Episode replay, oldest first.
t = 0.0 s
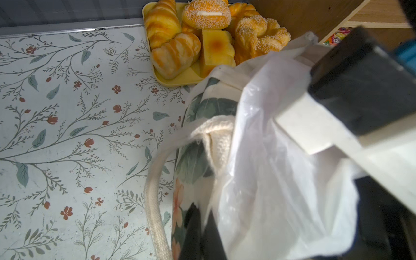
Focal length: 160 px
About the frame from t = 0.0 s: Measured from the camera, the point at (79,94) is 11.8 inches away.
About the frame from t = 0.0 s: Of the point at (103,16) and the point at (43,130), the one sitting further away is the point at (103,16).
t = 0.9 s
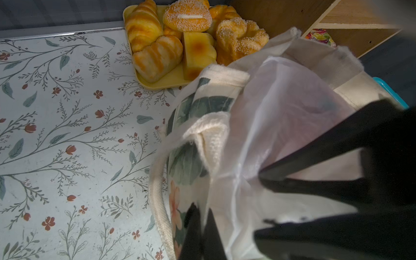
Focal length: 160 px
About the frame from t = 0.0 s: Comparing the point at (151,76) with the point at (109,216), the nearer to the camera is the point at (109,216).
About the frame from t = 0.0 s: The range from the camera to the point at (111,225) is 10.3 inches.
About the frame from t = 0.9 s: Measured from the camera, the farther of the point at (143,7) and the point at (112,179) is the point at (143,7).
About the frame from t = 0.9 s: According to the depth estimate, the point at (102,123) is 11.9 inches from the camera.
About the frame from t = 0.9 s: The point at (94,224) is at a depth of 10.1 inches.
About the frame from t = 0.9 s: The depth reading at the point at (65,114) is 11.3 inches.
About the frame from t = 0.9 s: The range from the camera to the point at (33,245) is 9.0 inches.
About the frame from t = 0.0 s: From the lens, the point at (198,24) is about 13.6 inches away.
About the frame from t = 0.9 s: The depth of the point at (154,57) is 12.5 inches.
